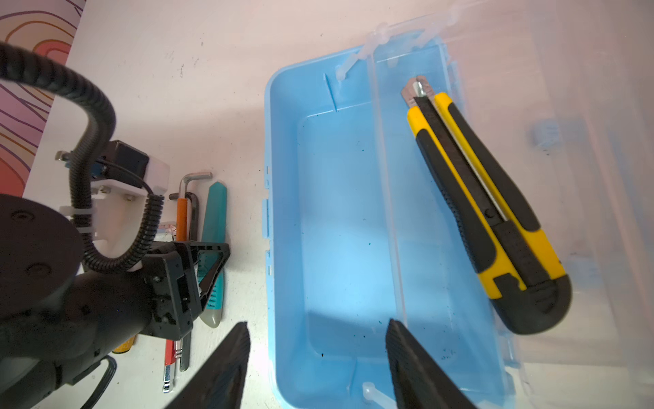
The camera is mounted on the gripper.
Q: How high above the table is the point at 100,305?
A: Its height is 133 millimetres.
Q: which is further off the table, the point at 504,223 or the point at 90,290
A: It's the point at 90,290.
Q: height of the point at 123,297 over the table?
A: It's 119 millimetres up.
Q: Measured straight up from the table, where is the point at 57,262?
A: Its height is 180 millimetres.
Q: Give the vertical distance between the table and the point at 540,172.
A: It's 0 millimetres up.
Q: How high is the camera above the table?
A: The camera is at 246 millimetres.
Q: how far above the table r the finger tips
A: I'd estimate 148 millimetres.
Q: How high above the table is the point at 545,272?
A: Its height is 93 millimetres.
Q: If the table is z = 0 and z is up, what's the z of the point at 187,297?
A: It's 79 millimetres up.
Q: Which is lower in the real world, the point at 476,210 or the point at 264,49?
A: The point at 264,49 is lower.
